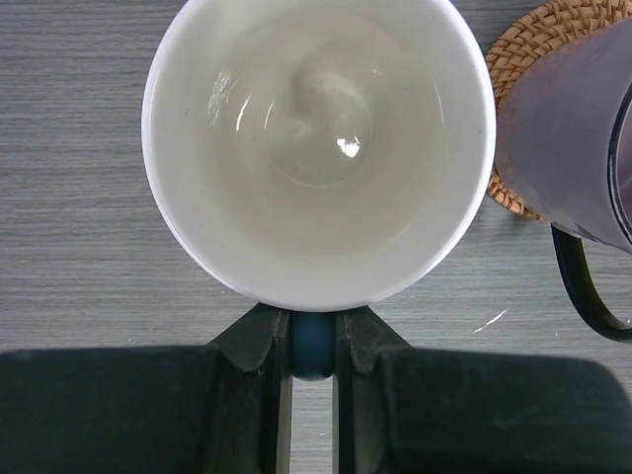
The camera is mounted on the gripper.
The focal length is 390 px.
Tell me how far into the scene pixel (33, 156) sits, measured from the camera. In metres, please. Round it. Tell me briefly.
Close to 0.20 m.
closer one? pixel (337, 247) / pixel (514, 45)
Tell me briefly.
Closer: pixel (337, 247)
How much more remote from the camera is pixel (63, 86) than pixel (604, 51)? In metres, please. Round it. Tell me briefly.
By about 0.07 m.
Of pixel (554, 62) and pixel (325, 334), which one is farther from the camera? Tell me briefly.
Pixel (554, 62) is more distant.
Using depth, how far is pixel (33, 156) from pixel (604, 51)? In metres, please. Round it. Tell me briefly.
Approximately 0.25 m.
